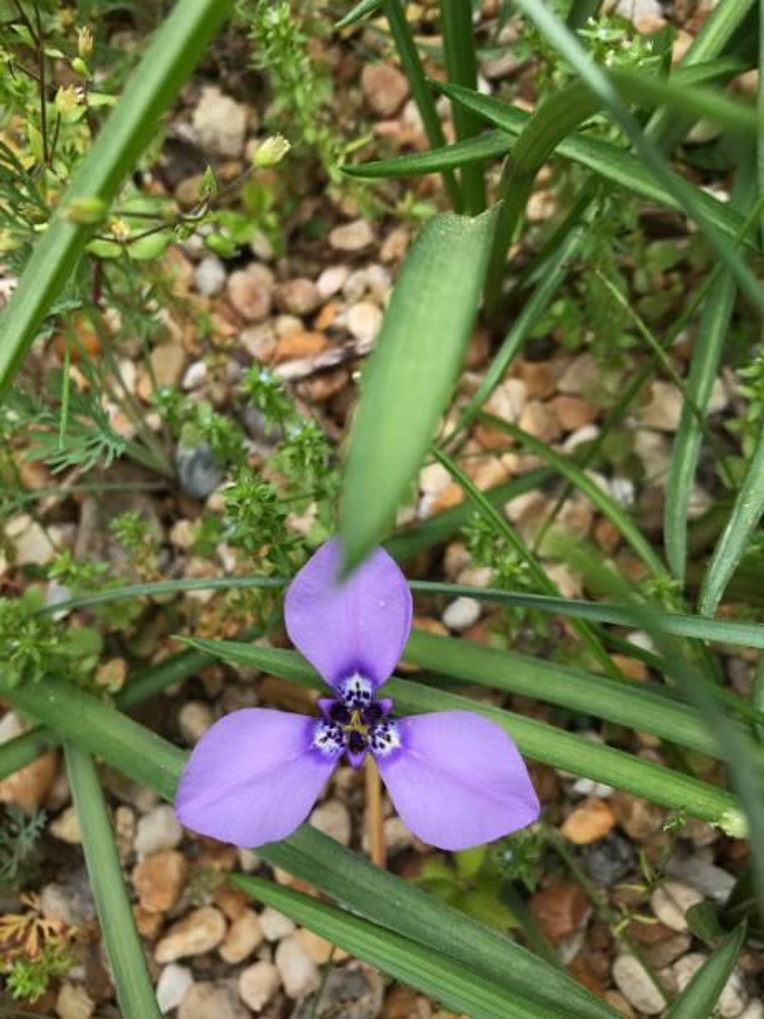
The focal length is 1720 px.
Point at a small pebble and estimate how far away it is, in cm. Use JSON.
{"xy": [192, 935], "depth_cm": 29.8}
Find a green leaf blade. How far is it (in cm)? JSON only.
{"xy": [411, 371], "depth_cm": 18.9}
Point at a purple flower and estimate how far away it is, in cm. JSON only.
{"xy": [357, 724], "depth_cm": 24.5}
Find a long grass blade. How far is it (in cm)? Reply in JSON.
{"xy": [700, 394], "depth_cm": 27.8}
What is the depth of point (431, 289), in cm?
20.5
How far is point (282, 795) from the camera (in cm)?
23.7
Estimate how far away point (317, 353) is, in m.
0.331
